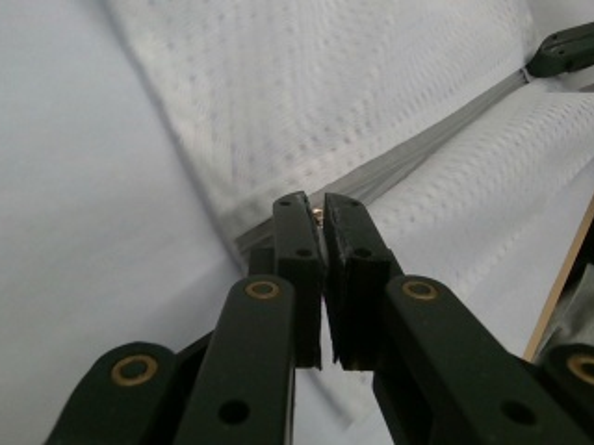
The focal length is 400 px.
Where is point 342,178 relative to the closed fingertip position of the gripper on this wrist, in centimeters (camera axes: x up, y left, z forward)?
(2.4, -1.4, 5.0)

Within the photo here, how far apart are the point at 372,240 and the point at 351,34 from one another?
0.130m

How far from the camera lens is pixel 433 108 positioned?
0.209 meters

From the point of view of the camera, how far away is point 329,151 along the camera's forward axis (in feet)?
0.532

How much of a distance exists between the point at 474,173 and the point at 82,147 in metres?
0.164

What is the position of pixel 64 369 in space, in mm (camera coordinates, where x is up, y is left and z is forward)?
(-39, 62, 102)

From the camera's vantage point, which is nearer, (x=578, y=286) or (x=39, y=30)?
(x=39, y=30)

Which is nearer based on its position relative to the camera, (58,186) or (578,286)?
(58,186)

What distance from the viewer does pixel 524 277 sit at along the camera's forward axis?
0.238 m

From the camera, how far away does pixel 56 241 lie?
105mm

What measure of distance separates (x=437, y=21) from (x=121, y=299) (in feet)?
0.702

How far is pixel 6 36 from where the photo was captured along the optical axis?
10.4 centimetres

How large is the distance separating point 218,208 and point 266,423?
0.092 m

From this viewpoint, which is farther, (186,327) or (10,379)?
(186,327)

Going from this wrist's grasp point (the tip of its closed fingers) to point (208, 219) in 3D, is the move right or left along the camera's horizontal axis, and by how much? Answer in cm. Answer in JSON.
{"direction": "left", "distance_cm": 3.3}

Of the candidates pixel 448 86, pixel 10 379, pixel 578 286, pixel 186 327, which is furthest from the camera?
pixel 578 286

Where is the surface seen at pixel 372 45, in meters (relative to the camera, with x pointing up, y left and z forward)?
(0.083, -0.035, 0.189)

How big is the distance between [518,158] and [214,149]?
15.8cm

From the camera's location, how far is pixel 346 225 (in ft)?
0.303

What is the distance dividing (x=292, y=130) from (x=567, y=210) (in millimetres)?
226

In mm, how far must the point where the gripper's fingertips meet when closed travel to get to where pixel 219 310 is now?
39

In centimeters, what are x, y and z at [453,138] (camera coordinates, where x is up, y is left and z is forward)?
(4.4, -8.1, 21.4)

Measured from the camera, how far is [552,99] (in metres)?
0.246

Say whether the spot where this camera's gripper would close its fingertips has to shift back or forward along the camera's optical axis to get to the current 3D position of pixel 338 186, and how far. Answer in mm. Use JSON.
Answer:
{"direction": "forward", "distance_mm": 47}

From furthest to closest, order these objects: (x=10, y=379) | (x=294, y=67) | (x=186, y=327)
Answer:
(x=294, y=67) > (x=186, y=327) > (x=10, y=379)

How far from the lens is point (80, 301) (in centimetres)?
10.6

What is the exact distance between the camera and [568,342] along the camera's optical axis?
12.88 inches
